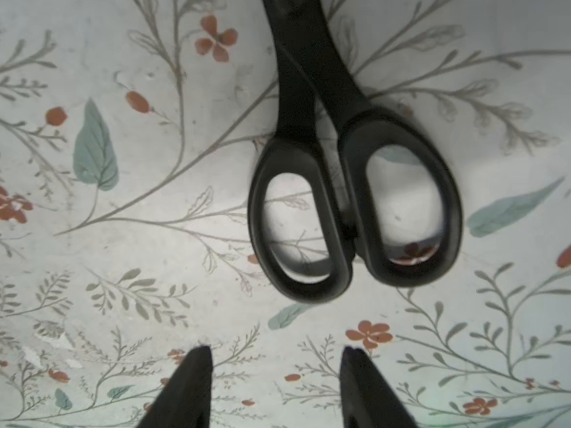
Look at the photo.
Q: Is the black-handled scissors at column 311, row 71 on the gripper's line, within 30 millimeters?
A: No.
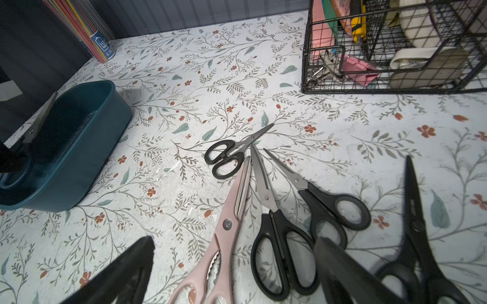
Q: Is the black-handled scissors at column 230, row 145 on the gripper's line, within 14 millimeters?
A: No.
